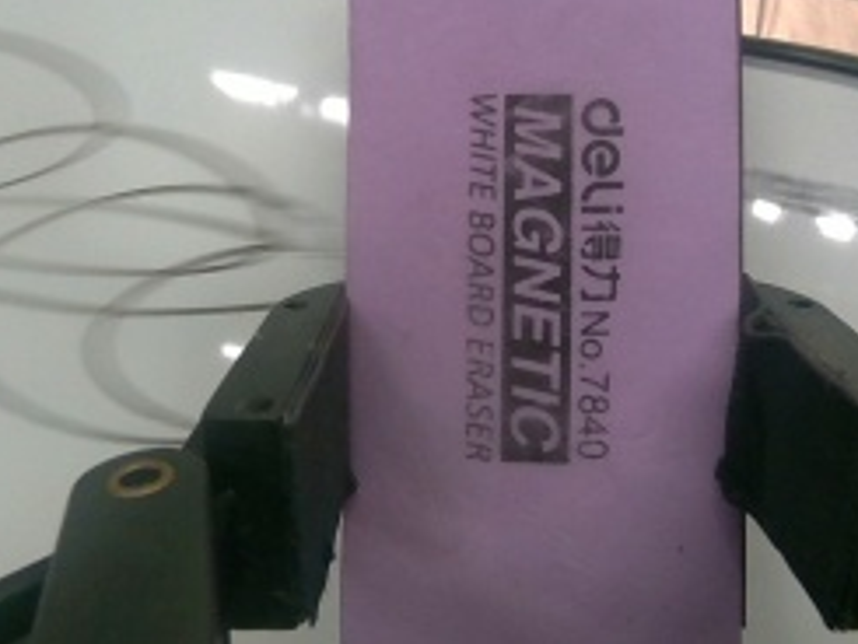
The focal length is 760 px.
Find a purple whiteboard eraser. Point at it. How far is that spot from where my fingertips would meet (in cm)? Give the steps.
Where the fingertips would meet: at (531, 341), depth ≈ 11.2 cm
Purple whiteboard eraser: at (541, 526), depth ≈ 9.4 cm
Ahead = object depth - fingertip depth = 9.4 - 11.2 = -1.8 cm
Right of the fingertips ≈ 0.0 cm
Down from the fingertips ≈ 2.2 cm
Distance = √(ahead² + right² + down²) = √((-1.8)² + 0.0² + 2.2²) = 2.8 cm
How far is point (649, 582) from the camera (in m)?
0.09
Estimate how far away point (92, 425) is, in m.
0.15
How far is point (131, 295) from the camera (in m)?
0.15
